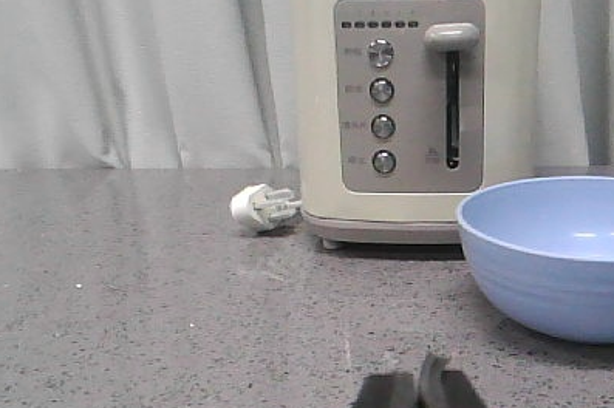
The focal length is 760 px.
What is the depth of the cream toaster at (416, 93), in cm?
43.7
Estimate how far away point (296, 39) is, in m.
0.43
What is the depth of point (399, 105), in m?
0.42
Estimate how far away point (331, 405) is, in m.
0.31
